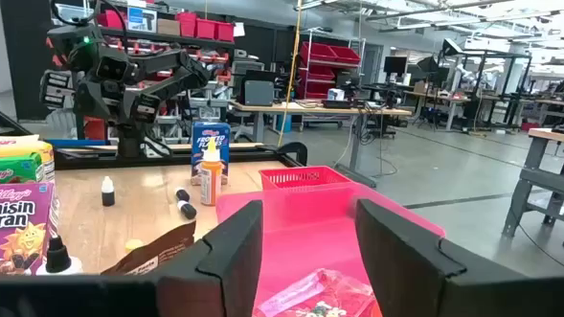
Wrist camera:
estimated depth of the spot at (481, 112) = 6.06 m
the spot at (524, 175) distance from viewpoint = 2.23 m
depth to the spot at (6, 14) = 3.68 m
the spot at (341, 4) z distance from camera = 5.39 m
